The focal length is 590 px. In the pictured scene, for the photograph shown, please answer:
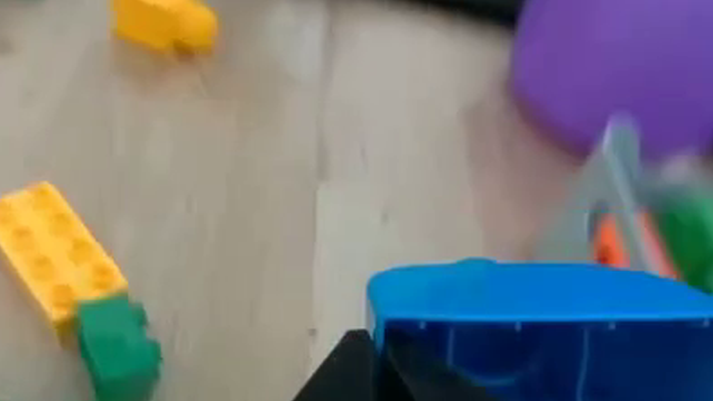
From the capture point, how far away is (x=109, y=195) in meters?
0.27

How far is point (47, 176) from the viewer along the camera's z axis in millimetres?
268

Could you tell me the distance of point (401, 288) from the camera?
0.373 ft

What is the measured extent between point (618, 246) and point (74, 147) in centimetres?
25.5

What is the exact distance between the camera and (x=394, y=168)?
13.45 inches

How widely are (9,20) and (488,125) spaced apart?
298 millimetres

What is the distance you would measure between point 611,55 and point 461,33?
0.461ft

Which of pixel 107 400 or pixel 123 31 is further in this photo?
pixel 123 31

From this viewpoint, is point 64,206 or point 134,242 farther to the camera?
point 134,242

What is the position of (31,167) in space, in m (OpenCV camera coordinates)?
(-0.155, -0.016, 0.268)

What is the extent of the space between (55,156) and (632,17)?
0.31 metres

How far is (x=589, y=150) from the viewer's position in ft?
1.30

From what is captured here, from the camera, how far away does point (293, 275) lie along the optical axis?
0.27 m

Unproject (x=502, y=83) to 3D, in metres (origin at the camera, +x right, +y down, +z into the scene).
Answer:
(0.103, -0.082, 0.434)

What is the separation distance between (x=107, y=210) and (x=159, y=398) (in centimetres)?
9.6

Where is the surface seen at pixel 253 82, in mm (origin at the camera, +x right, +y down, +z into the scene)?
(-63, -71, 357)

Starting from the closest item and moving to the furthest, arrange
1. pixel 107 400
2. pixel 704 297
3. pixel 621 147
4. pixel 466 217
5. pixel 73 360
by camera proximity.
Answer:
pixel 704 297 → pixel 107 400 → pixel 73 360 → pixel 621 147 → pixel 466 217

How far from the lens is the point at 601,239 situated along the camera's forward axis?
0.26 metres

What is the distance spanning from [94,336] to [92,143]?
129 mm

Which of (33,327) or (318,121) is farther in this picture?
(318,121)

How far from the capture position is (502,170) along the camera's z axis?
0.37m

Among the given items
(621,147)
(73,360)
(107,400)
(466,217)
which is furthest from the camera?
(466,217)

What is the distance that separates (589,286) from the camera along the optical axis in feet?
0.39
